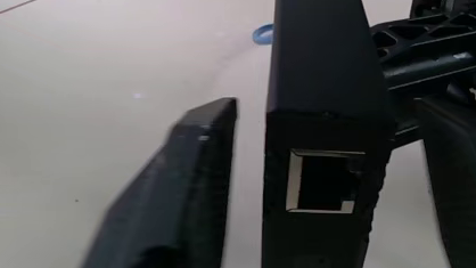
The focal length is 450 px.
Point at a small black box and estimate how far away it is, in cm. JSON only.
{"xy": [329, 120], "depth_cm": 8.1}
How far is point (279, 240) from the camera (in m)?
0.09
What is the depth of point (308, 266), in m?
0.10
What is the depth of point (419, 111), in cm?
10.5
